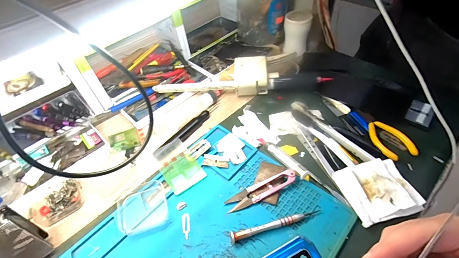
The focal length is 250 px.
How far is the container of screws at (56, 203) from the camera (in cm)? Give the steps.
Edges: (30, 217), (82, 186)
Physical size across the view ≈ 8.6 cm
Size in pixels = √((82 - 30)² + (217 - 186)²) = 61 px
Distance = focal length × physical size / size in pixels = 250 × 8.6 / 61 = 35.2 cm
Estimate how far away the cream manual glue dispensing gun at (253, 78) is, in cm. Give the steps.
Edges: (152, 89), (330, 77)
Physical size across the view ≈ 34.2 cm
Size in pixels = √((330 - 152)² + (89 - 77)²) = 178 px
Distance = focal length × physical size / size in pixels = 250 × 34.2 / 178 = 48.0 cm
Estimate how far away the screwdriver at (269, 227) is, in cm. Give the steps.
Edges: (230, 240), (320, 210)
Physical size across the view ≈ 11.7 cm
Size in pixels = √((320 - 230)² + (240 - 210)²) = 95 px
Distance = focal length × physical size / size in pixels = 250 × 11.7 / 95 = 30.8 cm
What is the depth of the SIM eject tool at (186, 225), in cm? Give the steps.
Edges: (185, 213), (186, 239)
Physical size across the view ≈ 3.4 cm
Size in pixels = √((186 - 185)² + (239 - 213)²) = 26 px
Distance = focal length × physical size / size in pixels = 250 × 3.4 / 26 = 32.7 cm
